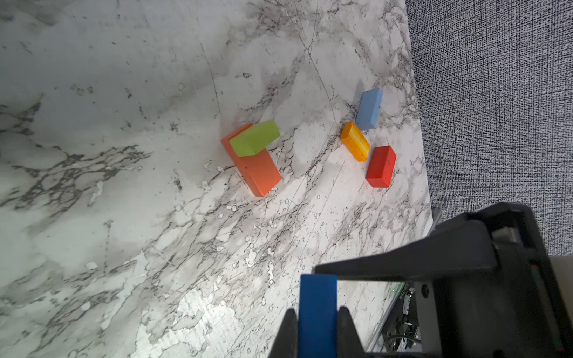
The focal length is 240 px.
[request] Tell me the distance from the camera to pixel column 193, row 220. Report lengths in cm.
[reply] It's about 20.3 cm away.
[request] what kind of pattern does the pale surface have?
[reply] it has a marble pattern with dark grey veins running over white and light grey.
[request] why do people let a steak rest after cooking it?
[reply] resting lets the juices settle back through the meat so fewer run out when you cut it.
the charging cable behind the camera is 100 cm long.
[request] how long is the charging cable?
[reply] the charging cable is 100 cm long.
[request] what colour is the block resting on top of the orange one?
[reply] the block on top of the orange one is green.
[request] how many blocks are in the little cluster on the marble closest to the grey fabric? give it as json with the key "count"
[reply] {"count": 3}
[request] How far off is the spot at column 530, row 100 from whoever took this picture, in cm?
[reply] 43.7 cm, roughly.
